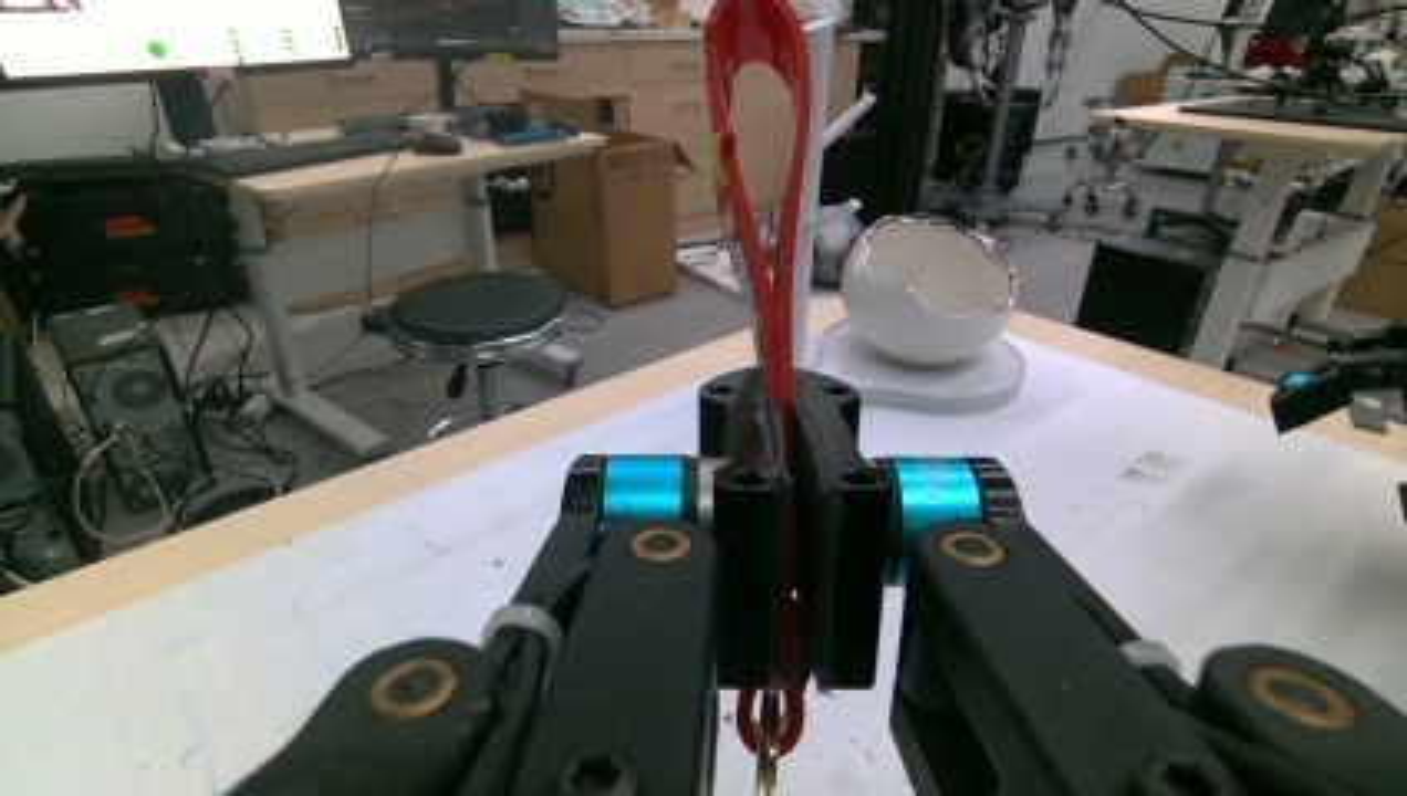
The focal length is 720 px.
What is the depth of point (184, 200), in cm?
217.9
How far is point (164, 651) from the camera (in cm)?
33.0
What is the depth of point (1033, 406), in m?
0.553
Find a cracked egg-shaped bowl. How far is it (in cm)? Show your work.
Position in the image: (944, 326)
Endpoints: (848, 263), (1002, 325)
Span in the image = √((1002 - 848)² + (325 - 263)²) = 166 px
Real span ≈ 12.4 cm
Depth = focal length × real span / span in the image = 720 × 12.4 / 166 = 53.8 cm
